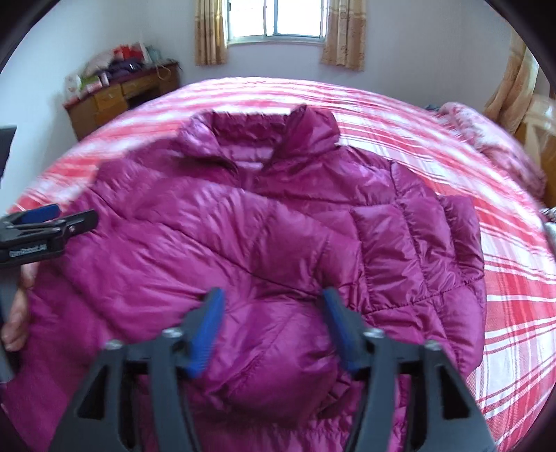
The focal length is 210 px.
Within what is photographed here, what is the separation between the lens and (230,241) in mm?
144

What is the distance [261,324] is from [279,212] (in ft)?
0.266

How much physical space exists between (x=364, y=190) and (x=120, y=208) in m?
0.235

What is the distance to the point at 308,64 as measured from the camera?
1429 mm

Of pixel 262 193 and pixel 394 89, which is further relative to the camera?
pixel 394 89

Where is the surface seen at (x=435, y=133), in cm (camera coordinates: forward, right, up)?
(47.2, 52.8, 33.3)

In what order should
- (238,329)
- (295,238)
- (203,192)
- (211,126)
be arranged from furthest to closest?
(211,126)
(203,192)
(295,238)
(238,329)

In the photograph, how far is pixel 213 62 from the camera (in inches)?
59.01

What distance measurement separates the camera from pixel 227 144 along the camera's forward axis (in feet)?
0.903

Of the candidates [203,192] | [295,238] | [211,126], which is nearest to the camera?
[295,238]

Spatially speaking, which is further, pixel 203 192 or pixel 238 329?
pixel 203 192

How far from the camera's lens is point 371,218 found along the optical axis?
0.494 ft

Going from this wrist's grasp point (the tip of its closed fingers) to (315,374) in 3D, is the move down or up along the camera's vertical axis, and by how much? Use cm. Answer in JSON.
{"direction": "down", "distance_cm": 3.3}

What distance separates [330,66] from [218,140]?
186.2cm

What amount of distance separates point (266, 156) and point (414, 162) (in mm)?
257

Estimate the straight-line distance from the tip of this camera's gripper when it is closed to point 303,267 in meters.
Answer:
0.026

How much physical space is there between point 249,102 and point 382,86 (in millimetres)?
1657

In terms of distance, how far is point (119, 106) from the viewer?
119.4cm

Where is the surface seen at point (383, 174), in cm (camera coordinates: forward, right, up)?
(20.2, 12.1, 6.8)

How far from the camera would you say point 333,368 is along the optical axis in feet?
0.301

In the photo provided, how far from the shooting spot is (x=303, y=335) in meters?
0.108

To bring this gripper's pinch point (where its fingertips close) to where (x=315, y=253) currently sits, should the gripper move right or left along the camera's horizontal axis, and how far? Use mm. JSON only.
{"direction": "right", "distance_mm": 28}

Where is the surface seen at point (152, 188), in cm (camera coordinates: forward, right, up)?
(18.8, -12.1, 5.0)

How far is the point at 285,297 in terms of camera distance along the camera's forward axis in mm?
128

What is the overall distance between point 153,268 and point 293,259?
0.307 feet

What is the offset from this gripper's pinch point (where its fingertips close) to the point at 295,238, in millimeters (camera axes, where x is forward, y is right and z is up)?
(15, 15, 35)
